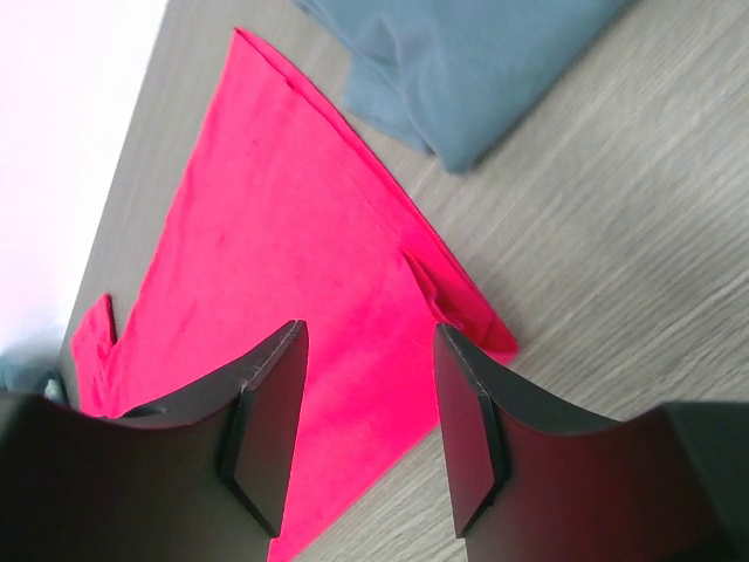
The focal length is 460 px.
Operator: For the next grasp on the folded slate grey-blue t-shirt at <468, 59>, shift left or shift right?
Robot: right
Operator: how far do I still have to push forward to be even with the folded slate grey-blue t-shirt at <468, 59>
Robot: approximately 10.2 cm
